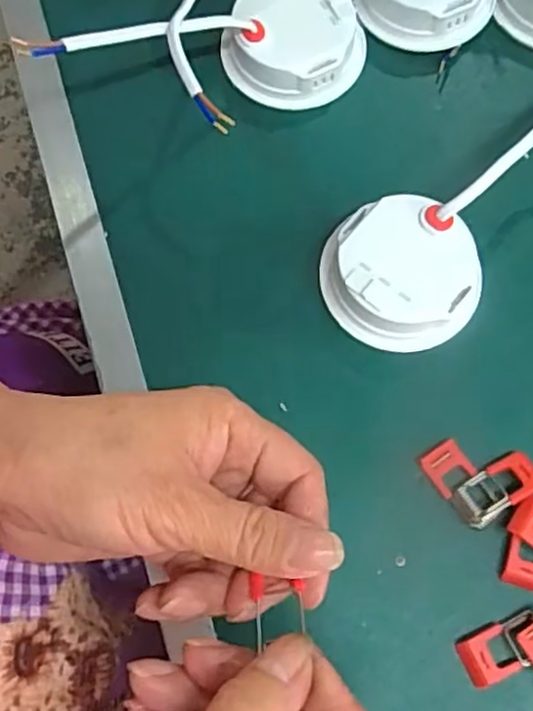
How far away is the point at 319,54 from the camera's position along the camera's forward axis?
1.081ft

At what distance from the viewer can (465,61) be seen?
0.349 meters

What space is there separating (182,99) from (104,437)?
20.0cm

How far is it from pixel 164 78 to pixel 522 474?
0.254 m

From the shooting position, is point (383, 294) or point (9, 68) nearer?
point (383, 294)

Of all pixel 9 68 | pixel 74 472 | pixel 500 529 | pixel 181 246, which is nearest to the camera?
pixel 74 472

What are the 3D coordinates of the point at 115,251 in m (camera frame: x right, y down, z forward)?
(-0.070, -0.048, 0.324)

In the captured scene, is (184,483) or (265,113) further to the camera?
(265,113)

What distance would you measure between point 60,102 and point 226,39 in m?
0.091

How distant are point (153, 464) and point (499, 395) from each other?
16.1 cm

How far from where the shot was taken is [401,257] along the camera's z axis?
29.9 centimetres

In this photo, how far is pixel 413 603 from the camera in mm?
279

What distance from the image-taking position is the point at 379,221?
0.306m

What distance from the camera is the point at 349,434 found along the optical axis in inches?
11.74

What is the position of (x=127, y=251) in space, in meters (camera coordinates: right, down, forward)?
(-0.065, -0.048, 0.324)

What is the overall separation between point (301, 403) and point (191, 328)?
0.198 feet

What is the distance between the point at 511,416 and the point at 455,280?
6.4 centimetres

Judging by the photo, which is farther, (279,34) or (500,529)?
(279,34)

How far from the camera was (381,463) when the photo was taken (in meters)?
0.295

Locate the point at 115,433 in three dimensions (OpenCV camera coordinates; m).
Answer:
(-0.047, 0.025, 0.219)

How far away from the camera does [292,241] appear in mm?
324

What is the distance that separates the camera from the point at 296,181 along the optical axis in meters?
0.336

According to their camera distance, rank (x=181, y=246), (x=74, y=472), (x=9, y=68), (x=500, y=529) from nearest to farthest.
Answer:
(x=74, y=472) < (x=500, y=529) < (x=181, y=246) < (x=9, y=68)
